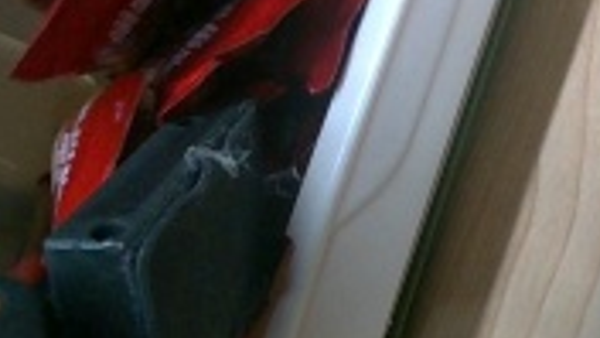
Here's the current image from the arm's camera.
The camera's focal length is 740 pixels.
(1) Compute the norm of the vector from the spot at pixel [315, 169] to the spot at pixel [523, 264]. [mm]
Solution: 71
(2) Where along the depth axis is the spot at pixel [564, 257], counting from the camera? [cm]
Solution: 13.7
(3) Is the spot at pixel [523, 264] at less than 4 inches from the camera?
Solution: Nope
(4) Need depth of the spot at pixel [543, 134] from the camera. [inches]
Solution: 5.9
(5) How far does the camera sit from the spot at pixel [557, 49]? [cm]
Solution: 15.1
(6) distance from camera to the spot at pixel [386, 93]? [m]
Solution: 0.092
